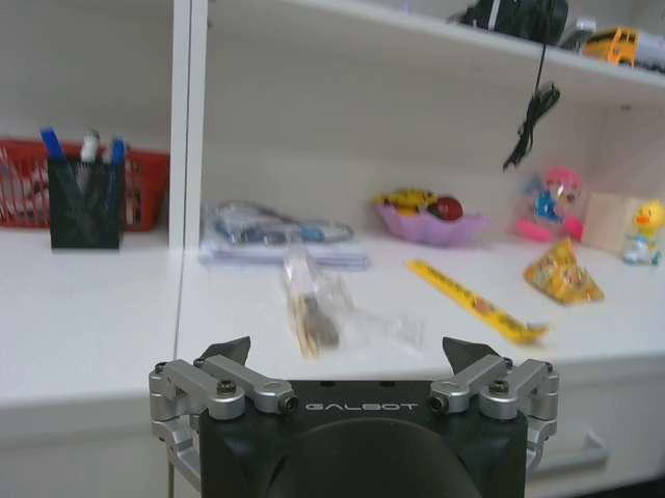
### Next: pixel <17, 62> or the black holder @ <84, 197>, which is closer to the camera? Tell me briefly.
Going with the black holder @ <84, 197>.

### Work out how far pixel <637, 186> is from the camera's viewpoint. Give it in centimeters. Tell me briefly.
Close to 92.4 cm.

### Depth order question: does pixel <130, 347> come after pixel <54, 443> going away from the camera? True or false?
true

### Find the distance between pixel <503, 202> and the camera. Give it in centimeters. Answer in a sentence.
I'd say 96.5 cm.

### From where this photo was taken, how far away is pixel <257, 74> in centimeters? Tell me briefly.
Roughly 72.8 cm.

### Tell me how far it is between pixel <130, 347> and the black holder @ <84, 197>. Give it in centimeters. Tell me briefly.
27.8 cm

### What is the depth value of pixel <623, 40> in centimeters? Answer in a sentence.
The camera is 74.8 cm from pixel <623, 40>.

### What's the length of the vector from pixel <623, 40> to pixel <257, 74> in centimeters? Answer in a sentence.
It's about 68.0 cm.

